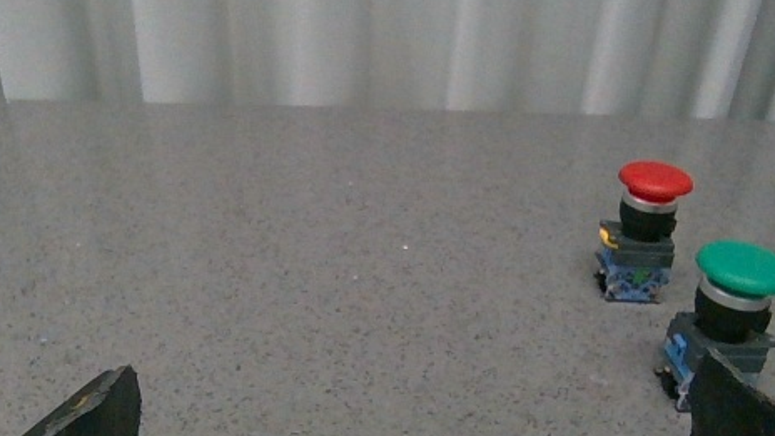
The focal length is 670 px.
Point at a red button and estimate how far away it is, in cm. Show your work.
Position in the image: (655, 182)
Opposite edges: (622, 182), (692, 182)
Span in pixels = 692 - 622 = 70 px
Physical span ≈ 3.5 cm
Depth = focal length * physical span / span in pixels = 670 * 3.5 / 70 = 33.5 cm
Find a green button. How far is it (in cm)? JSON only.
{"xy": [744, 271], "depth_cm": 27.2}
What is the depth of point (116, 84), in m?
0.719
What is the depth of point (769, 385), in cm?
32.5
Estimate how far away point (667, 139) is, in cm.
62.8
